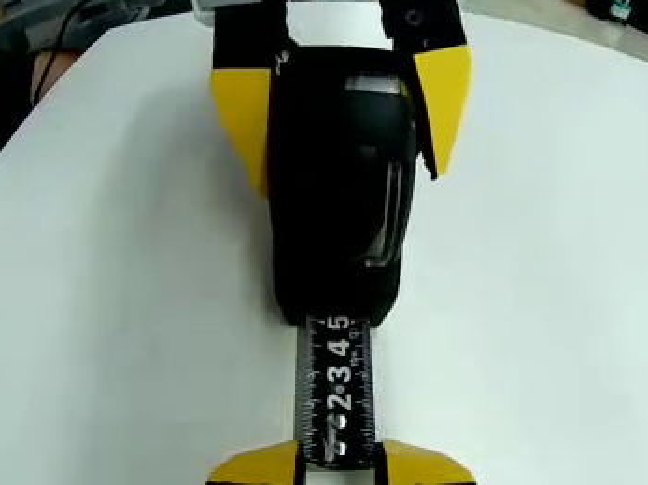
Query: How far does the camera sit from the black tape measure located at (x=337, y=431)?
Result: 11.9 centimetres
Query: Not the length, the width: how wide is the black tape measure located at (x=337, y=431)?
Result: 2.4 centimetres
